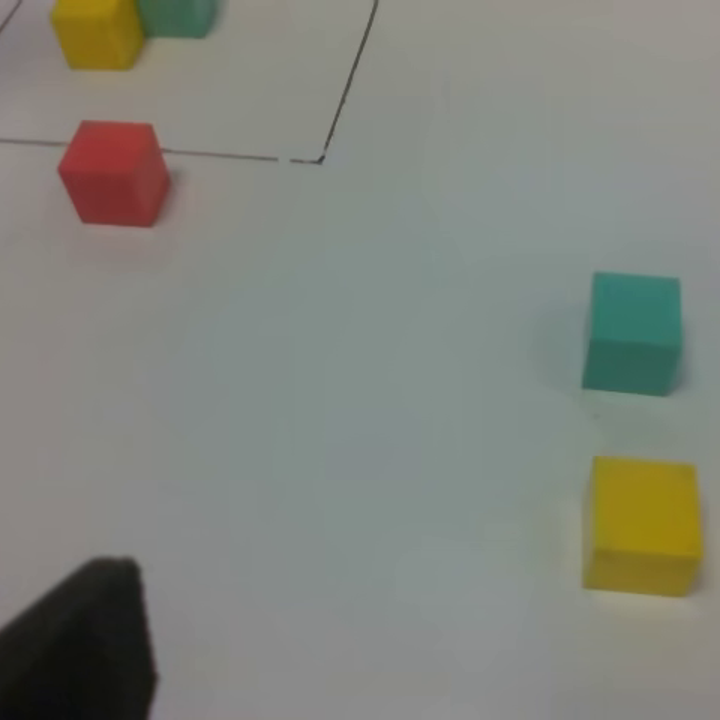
Which way does the yellow cube @ x=642, y=513 slide in the picture if it's pulled away from the red cube @ x=113, y=171, left or right?
Answer:
right
To drag a cursor across this photo from the red cube @ x=113, y=171 to the yellow cube @ x=642, y=513, which way would you move the mouse, right or left?
Answer:
right
Treating the image as a 2D array with row 0 at the bottom, is the red cube @ x=113, y=171 in a higher-numbered row than the yellow cube @ x=642, y=513?
Answer:
yes
